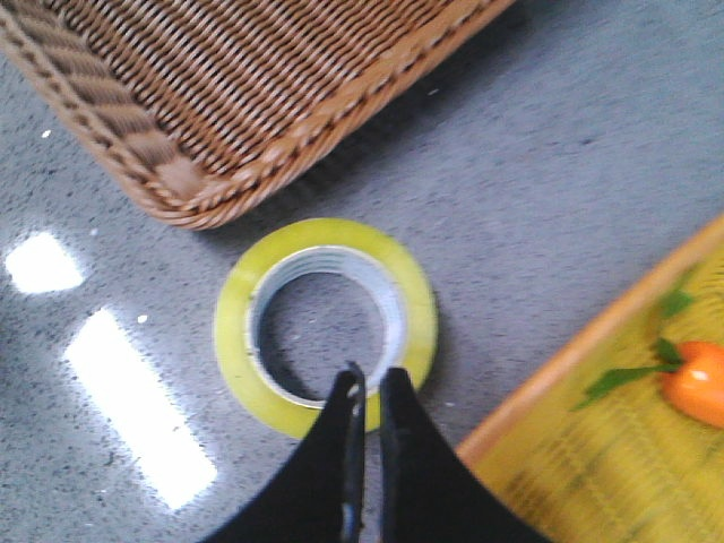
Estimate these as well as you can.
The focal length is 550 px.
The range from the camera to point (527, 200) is 355 mm.
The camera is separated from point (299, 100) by 339 mm.
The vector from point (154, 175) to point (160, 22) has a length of 126 mm.
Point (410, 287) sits 284 mm from the camera.
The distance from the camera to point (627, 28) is 397 mm.
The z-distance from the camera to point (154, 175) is 268 mm.
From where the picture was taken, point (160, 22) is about 337 mm away.
